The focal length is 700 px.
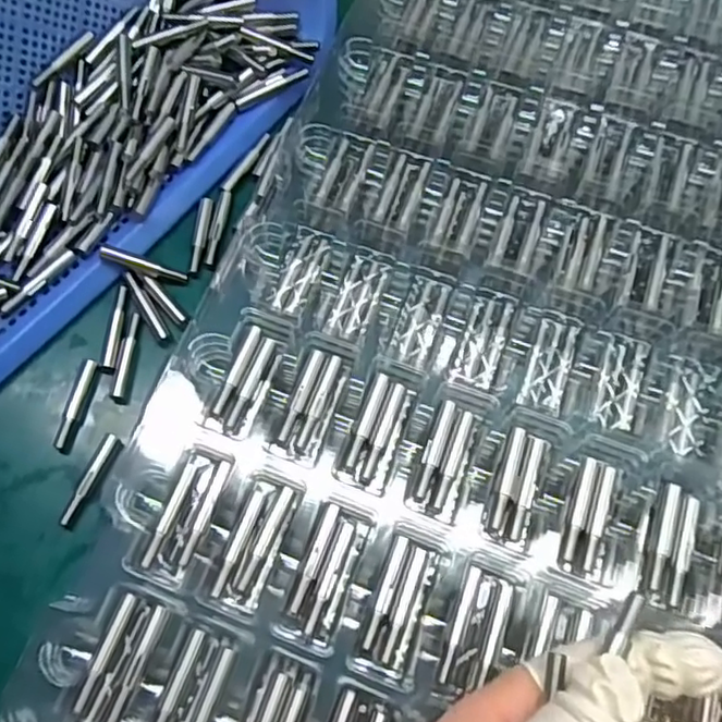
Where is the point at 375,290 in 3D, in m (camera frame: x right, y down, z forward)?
(0.006, -0.033, 0.325)

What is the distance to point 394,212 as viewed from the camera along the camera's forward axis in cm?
34.7

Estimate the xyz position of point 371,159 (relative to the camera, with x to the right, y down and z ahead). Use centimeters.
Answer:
(0.5, -10.1, 34.9)

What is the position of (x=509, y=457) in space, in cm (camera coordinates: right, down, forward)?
(6.0, 3.9, 29.1)

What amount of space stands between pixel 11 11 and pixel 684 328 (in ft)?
1.165

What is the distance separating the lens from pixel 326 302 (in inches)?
12.57

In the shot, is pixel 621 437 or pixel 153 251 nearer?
pixel 621 437

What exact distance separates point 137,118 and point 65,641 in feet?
0.822

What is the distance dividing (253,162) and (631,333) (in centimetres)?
20.5

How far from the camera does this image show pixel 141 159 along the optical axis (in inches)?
13.32

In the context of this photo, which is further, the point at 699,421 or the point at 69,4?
the point at 69,4

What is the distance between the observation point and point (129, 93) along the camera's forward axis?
351 millimetres

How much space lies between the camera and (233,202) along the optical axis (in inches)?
14.15

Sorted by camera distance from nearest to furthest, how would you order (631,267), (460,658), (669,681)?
1. (669,681)
2. (460,658)
3. (631,267)

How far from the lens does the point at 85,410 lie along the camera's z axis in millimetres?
316

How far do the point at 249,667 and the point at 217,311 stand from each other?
0.492 ft

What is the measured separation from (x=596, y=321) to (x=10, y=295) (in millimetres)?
275

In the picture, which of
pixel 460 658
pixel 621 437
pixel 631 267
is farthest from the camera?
pixel 631 267

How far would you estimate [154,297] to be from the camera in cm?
33.6

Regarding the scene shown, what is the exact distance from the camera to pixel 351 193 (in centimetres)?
34.3

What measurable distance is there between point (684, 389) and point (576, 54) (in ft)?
0.629

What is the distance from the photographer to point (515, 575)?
0.902ft
